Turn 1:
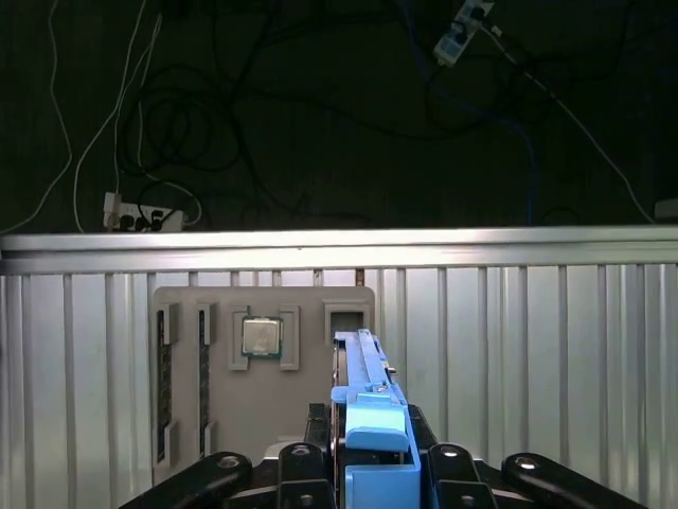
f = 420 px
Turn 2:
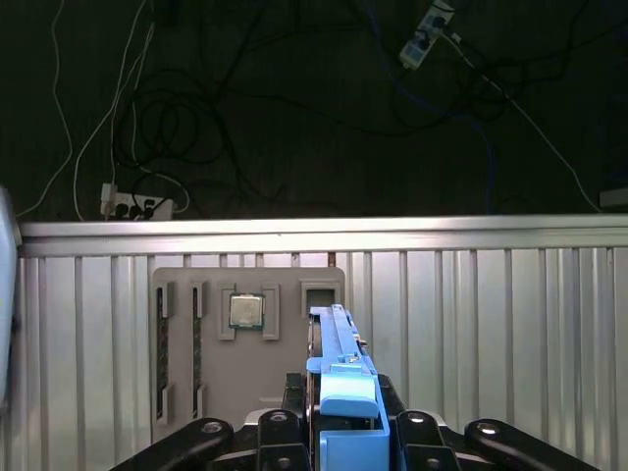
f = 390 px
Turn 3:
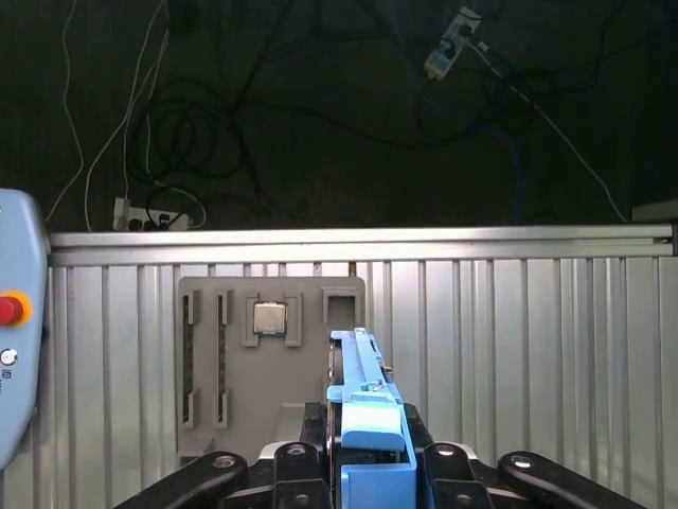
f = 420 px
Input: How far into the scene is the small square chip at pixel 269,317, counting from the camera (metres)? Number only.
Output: 0.46
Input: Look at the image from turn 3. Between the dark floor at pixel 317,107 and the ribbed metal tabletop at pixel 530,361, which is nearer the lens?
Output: ribbed metal tabletop
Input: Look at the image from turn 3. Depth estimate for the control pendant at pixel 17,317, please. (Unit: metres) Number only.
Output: 0.42
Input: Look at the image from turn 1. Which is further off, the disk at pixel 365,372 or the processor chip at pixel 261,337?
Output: processor chip
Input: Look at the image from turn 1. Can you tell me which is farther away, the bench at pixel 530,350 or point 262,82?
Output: point 262,82
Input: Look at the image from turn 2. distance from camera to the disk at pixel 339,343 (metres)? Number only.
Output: 0.17
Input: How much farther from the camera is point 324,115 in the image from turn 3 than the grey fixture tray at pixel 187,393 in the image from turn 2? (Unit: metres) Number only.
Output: 0.91
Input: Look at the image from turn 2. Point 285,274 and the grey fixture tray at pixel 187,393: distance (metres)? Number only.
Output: 0.16
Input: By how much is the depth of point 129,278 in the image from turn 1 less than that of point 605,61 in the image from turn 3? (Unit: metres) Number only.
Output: 0.94
